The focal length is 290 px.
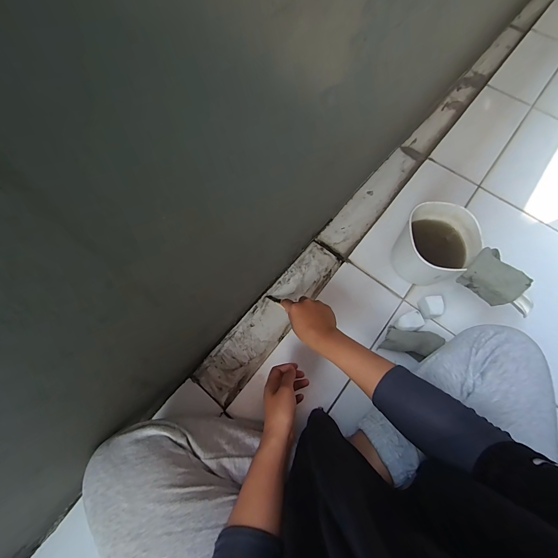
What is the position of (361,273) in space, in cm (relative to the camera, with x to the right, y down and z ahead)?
(18.0, -1.2, 64.0)

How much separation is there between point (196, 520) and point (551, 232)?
3.049 ft

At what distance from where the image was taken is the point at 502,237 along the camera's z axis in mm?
732

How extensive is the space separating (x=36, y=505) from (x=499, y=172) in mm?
1173

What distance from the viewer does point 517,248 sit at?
2.358 ft

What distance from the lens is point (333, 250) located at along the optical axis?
68.2 cm

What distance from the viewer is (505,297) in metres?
0.524

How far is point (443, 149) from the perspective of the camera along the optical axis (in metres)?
0.789

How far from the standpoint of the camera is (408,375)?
39.7cm

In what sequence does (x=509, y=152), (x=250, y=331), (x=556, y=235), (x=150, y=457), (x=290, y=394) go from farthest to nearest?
1. (x=509, y=152)
2. (x=556, y=235)
3. (x=250, y=331)
4. (x=290, y=394)
5. (x=150, y=457)

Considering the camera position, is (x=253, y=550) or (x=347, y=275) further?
(x=347, y=275)

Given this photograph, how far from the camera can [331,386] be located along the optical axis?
1.803ft

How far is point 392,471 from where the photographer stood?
0.401 metres

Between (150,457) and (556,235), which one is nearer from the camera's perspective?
(150,457)

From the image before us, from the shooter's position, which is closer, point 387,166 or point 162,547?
point 162,547

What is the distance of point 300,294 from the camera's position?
2.083 feet

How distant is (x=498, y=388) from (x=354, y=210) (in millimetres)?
468

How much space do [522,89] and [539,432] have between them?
1.018m

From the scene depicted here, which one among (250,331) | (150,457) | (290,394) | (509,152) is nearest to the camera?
(150,457)

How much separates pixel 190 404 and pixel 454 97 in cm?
111.6

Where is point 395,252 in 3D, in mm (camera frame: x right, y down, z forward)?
(266, -60, 668)

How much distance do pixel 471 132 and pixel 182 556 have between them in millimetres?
1068

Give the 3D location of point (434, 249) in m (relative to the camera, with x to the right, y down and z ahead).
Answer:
(0.357, -0.068, 0.670)
